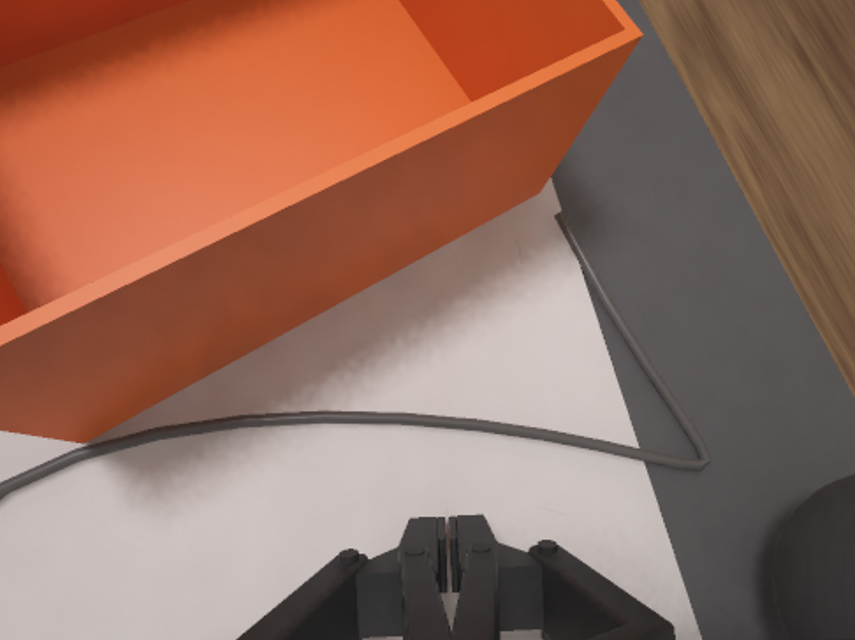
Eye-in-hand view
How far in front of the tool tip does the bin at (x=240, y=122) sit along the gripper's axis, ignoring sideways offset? Roughly 30 mm.
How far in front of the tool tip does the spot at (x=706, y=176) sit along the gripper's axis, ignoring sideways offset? Roughly 55 mm.
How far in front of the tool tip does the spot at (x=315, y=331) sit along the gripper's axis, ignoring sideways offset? Roughly 17 mm.
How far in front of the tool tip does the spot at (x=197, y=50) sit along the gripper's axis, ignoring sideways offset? Roughly 36 mm.
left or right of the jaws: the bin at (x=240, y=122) Left for the bin at (x=240, y=122).
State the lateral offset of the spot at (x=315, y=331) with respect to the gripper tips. Best guess: 40 mm left.
